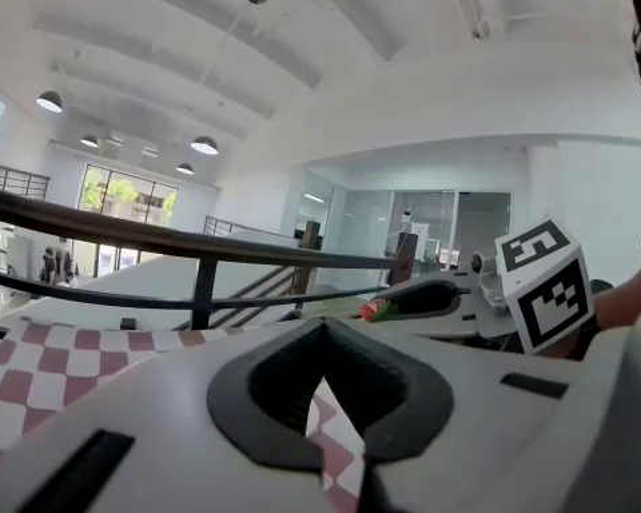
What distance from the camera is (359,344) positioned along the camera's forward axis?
0.086 meters

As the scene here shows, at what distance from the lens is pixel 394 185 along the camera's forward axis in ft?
12.433

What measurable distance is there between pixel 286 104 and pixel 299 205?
2.320 metres

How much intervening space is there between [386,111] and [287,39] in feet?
6.594

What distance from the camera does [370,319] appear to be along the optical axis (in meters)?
0.196

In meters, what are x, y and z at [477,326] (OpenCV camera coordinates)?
(0.117, 0.057, 0.130)

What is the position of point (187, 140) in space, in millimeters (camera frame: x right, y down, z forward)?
(-4127, -3392, 4860)

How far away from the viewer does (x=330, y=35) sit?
1789 mm

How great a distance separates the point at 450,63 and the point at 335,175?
2992 millimetres

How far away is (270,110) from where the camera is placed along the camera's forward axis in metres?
3.855

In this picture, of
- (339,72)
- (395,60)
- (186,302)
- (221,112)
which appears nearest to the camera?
(186,302)

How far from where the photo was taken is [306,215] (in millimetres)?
4210

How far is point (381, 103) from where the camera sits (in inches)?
80.26

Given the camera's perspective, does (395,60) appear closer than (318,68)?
Yes

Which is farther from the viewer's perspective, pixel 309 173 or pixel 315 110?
pixel 309 173

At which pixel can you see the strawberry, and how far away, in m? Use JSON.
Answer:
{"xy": [377, 309], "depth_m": 0.203}

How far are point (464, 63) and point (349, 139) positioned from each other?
5.596 ft

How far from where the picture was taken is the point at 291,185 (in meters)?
3.664
